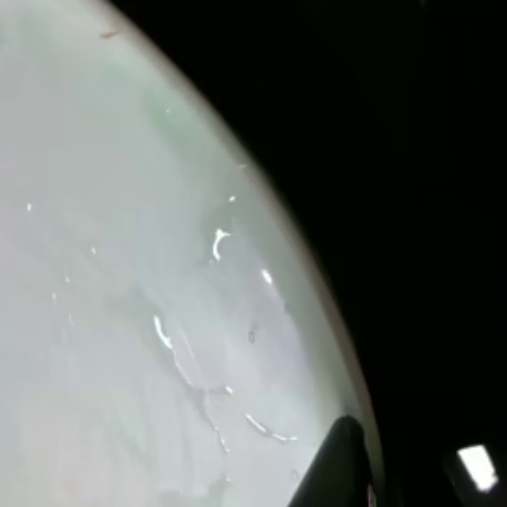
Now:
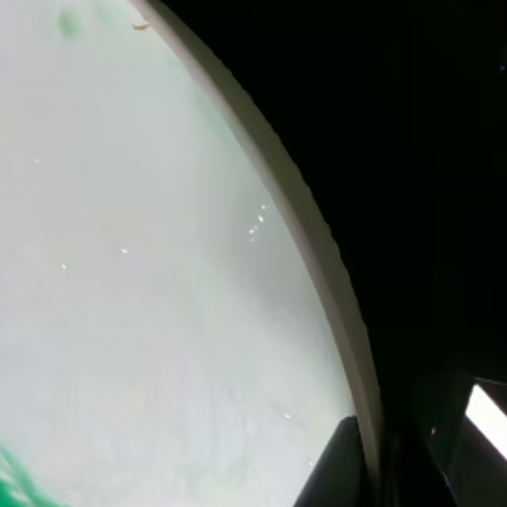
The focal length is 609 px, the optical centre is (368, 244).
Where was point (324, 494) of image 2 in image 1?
on the gripper
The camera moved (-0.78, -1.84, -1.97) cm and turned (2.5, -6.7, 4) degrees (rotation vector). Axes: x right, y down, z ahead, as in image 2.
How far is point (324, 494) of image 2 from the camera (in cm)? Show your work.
In image 1: it moves with the camera, so can't triangulate
Estimated depth: about 6.8 cm
